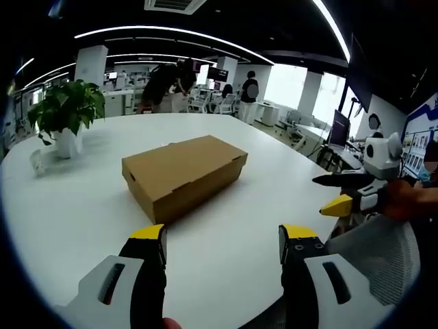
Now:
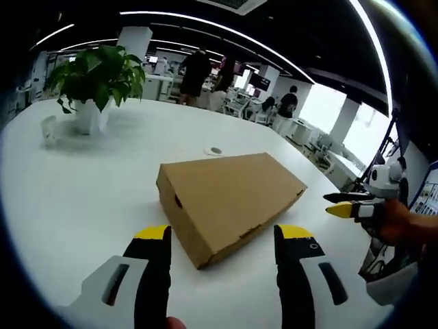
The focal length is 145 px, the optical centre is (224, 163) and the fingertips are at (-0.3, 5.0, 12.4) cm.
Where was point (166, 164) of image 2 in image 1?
[126, 157]
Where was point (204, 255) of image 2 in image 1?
[161, 216]
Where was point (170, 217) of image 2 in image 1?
[138, 200]
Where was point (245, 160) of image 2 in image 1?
[191, 143]
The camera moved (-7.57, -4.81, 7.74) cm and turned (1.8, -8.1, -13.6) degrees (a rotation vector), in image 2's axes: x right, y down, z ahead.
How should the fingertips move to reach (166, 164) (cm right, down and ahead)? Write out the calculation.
Same point in image 1: (126, 157)
Lens distortion: too large to triangulate
Depth: about 21.9 cm
Right of the camera: about -9.2 cm
Down from the camera: about 0.1 cm
From the fingertips = (right, down, depth) - fingertips = (-9.2, 0.1, 21.9) - (-0.3, 5.0, 12.4) = (-8.9, -4.9, 9.5) cm
Between the fingers? no
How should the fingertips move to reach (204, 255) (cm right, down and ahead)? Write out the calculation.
Same point in image 1: (161, 216)
Lens distortion: too large to triangulate
Depth: about 14.3 cm
Right of the camera: about -2.3 cm
Down from the camera: about 10.6 cm
From the fingertips = (right, down, depth) - fingertips = (-2.3, 10.6, 14.3) - (-0.3, 5.0, 12.4) = (-2.0, 5.6, 1.9) cm
Between the fingers? no
